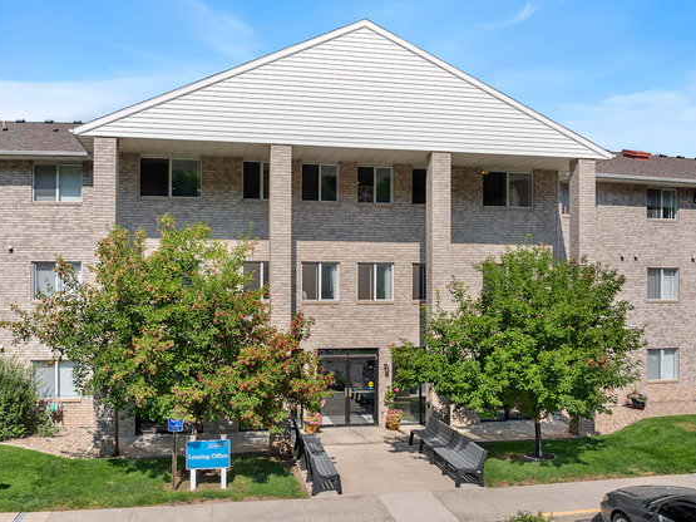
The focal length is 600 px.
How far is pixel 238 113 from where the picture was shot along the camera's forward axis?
1764 cm

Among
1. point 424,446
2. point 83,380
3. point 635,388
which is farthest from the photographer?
point 635,388

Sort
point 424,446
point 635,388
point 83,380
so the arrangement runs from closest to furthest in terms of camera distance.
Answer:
point 83,380 → point 424,446 → point 635,388

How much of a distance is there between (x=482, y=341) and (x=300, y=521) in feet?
20.6

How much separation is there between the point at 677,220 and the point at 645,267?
2.53m

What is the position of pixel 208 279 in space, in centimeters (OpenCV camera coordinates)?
(-314, 41, 1358)

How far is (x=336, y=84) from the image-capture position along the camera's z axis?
1829cm

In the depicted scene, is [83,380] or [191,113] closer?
[83,380]

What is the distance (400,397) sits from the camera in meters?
20.4

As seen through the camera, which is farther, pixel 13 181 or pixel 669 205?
pixel 669 205

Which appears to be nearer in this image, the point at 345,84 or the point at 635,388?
the point at 345,84

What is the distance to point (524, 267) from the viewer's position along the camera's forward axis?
1621 centimetres

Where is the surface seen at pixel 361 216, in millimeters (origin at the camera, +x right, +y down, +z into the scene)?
(467, -1511, 20444)

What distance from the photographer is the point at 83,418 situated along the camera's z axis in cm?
1906

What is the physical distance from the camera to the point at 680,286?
23.8 m

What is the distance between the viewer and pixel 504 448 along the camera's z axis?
684 inches

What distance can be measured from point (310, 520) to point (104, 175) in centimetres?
1081

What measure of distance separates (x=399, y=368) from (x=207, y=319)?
19.2 ft

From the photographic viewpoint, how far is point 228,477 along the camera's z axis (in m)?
14.5

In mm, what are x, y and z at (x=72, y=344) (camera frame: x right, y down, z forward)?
(-6095, 1841, 13251)

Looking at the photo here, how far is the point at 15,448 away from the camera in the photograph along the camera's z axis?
1599 centimetres

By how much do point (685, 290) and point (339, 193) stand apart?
47.4ft

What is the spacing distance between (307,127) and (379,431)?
989 cm
